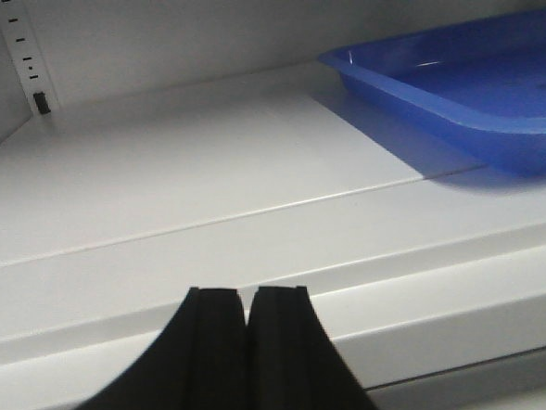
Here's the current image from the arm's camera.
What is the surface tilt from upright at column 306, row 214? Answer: 90 deg
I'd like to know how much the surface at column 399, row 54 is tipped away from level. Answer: 68 deg
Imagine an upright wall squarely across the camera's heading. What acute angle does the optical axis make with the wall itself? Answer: 63 deg
